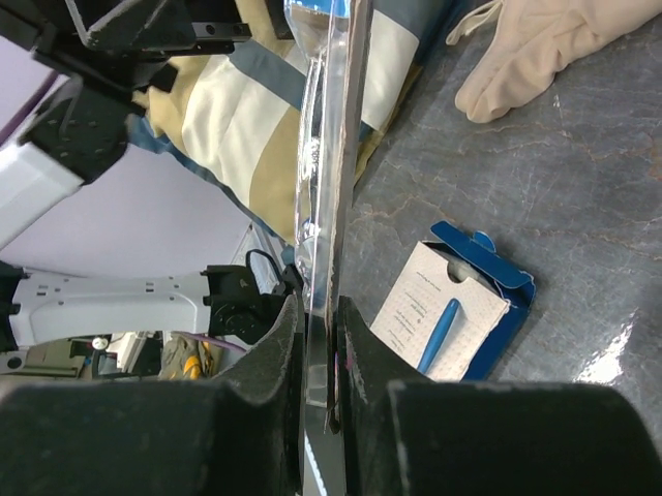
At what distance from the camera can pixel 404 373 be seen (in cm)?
7.9

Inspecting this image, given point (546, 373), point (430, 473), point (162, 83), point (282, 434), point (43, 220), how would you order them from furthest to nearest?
point (43, 220) → point (162, 83) → point (546, 373) → point (282, 434) → point (430, 473)

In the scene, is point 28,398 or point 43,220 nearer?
point 28,398

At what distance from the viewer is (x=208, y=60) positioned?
514 millimetres

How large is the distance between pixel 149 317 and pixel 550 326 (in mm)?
403

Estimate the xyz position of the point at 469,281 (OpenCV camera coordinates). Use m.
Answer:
(0.117, 0.027, 0.337)

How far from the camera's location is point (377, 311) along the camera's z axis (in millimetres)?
466

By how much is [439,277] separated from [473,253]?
3.7 cm

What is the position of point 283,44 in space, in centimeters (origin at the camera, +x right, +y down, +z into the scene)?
(-5.1, -23.1, 45.5)

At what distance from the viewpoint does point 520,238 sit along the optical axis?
1.120 ft

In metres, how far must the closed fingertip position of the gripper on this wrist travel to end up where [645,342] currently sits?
0.23

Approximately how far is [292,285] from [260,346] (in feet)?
1.72

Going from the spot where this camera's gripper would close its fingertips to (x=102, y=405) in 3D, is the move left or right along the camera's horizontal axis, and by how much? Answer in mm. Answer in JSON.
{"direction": "left", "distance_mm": 17}

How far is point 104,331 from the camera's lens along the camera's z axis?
446mm

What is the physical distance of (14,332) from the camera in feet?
1.32

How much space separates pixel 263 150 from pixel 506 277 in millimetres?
338

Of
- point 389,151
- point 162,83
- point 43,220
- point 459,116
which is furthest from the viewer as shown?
point 43,220

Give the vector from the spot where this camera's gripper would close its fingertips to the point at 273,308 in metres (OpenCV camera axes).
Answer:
(-0.071, 0.057, 0.380)

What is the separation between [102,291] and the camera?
439 millimetres

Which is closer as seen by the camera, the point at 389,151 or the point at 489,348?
the point at 489,348

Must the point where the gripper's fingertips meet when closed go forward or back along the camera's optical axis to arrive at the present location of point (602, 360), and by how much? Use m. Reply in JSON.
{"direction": "forward", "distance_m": 0.123}

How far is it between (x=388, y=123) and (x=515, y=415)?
1.721ft

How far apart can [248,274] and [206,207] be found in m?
0.30

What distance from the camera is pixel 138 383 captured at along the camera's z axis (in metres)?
0.03

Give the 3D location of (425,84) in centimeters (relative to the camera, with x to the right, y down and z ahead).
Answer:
(11.7, -20.0, 49.0)

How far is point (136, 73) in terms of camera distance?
0.30m

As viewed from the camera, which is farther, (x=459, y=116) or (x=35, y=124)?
(x=459, y=116)
